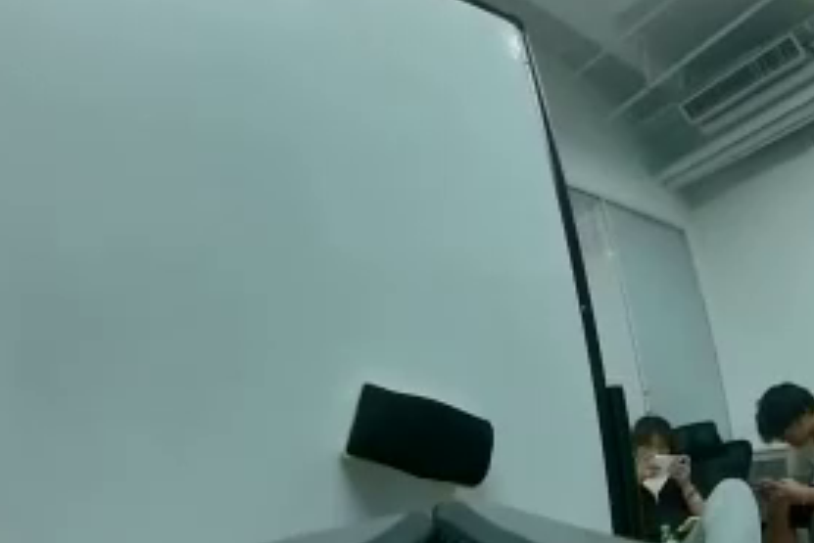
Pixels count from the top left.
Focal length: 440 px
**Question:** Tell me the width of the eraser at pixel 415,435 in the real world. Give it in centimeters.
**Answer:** 5.6 centimeters

